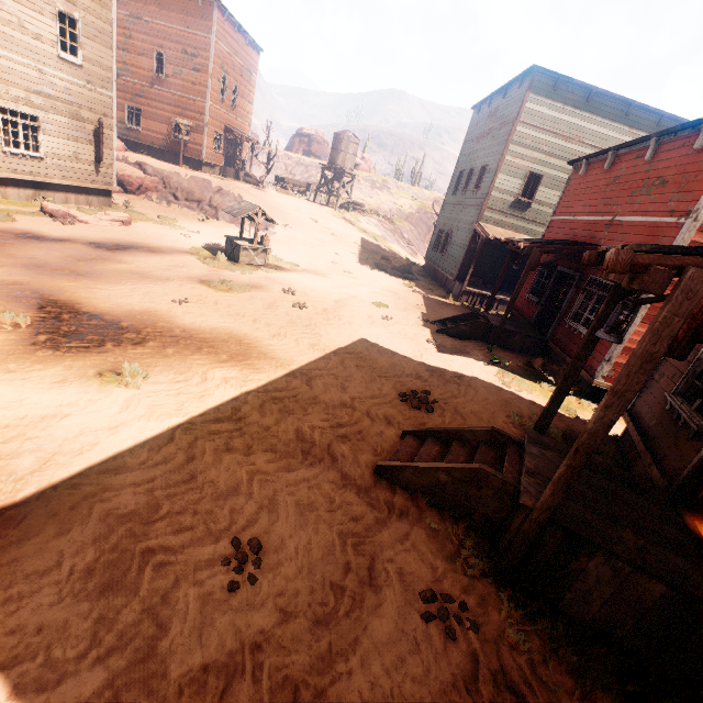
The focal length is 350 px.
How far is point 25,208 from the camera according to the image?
13.6 metres

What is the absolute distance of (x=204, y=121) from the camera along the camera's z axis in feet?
89.8

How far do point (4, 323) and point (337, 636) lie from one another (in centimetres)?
734

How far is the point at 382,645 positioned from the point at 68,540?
9.97 feet

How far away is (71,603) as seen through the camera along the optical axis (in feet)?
9.36

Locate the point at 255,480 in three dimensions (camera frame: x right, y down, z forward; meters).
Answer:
(-1.21, 1.63, 4.43)

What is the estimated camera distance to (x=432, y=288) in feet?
71.0

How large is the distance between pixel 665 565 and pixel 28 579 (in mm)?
5914

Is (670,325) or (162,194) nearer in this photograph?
(670,325)

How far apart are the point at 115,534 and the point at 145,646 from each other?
3.64ft

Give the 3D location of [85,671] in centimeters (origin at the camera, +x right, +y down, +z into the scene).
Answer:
(-191, 230, 252)

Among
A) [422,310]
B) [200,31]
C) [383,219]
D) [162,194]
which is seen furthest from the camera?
[383,219]

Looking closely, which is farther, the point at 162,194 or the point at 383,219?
the point at 383,219

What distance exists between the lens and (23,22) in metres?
12.7

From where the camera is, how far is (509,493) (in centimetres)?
429

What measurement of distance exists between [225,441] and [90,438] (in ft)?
5.25

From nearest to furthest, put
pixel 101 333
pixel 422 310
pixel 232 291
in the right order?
pixel 101 333 → pixel 232 291 → pixel 422 310

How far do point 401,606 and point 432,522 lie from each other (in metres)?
1.24

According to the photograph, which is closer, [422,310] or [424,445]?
[424,445]

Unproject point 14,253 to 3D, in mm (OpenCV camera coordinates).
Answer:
(-8972, -2620, 9367)

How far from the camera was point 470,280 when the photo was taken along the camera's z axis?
19.6 m

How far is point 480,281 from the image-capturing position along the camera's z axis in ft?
64.3

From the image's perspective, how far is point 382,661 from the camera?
304cm
